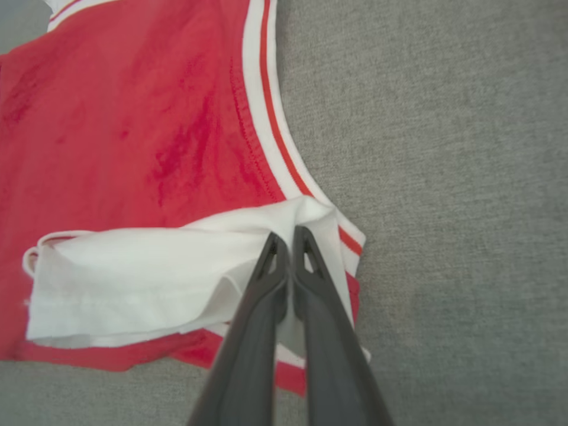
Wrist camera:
need distance point (301, 42) to point (177, 408)
(Unit: cm) Number only. -> 19.2
Estimate, in the real 3D scene, the distance from point (181, 144) to point (453, 233). (Unit: cm) Number only. -> 13.2
Who's closer to the camera, point (276, 302) or point (177, 408)? -> point (276, 302)
How far back from the lens is point (91, 389)? (Unit: cm) Number only. -> 16.0
Say the depth of point (301, 42). (Unit: cm) Number only. -> 14.5
Quick one: depth of point (453, 233)? (Unit: cm) Number only. -> 11.1
How far apart are point (173, 65) and point (276, 302) in real space, point to point? (Unit: cm) Number only. -> 14.8
